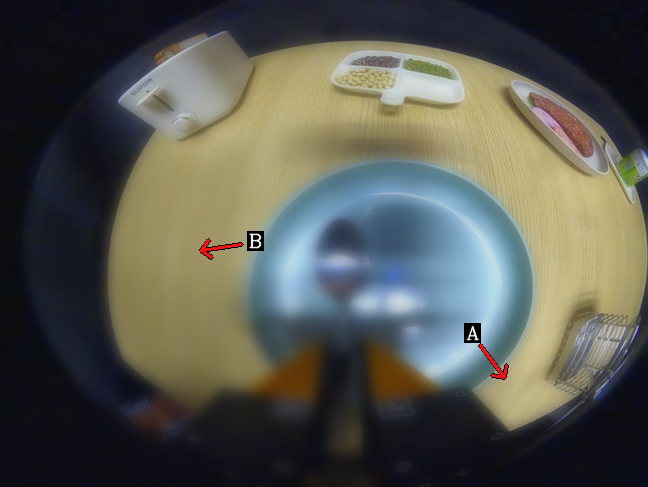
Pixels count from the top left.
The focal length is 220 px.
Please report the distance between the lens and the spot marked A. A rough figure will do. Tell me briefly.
11cm, roughly.

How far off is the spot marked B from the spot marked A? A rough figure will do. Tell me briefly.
About 33cm apart.

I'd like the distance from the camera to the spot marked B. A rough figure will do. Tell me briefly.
About 20cm.

